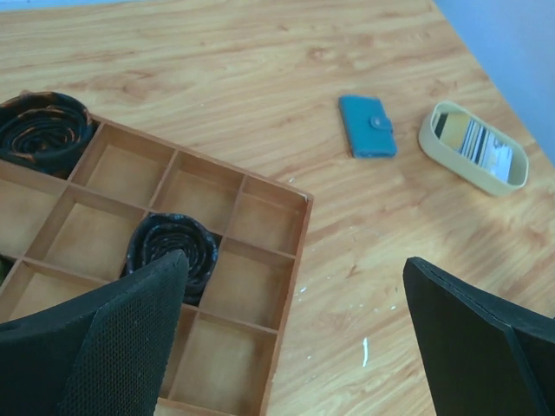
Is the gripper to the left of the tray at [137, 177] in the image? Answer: nope
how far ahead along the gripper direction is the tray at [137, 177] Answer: 23.4 centimeters or so.
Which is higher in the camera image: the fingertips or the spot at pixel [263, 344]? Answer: The fingertips are higher in the camera image.
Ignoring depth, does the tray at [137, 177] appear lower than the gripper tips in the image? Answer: Nope.
